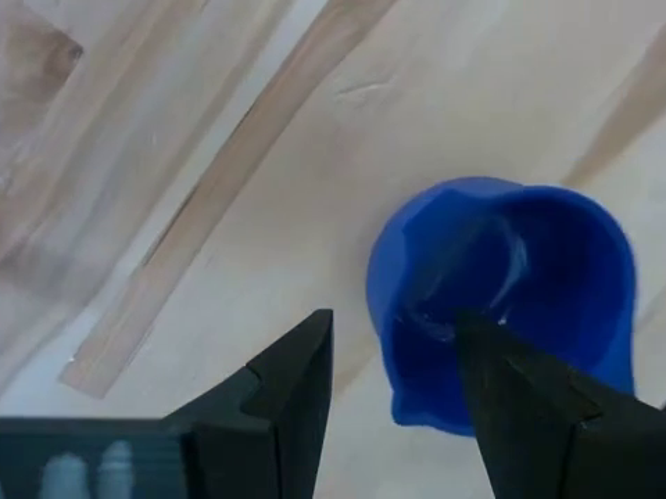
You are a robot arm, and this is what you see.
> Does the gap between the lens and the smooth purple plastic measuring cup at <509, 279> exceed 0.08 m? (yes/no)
yes
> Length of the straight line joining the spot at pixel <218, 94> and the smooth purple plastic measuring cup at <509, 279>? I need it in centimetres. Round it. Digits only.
12
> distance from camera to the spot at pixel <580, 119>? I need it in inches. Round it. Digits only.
6
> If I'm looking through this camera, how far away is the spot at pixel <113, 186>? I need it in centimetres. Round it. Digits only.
14
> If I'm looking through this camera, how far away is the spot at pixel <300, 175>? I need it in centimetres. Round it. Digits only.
15
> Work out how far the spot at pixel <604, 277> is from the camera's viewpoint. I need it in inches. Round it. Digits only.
5
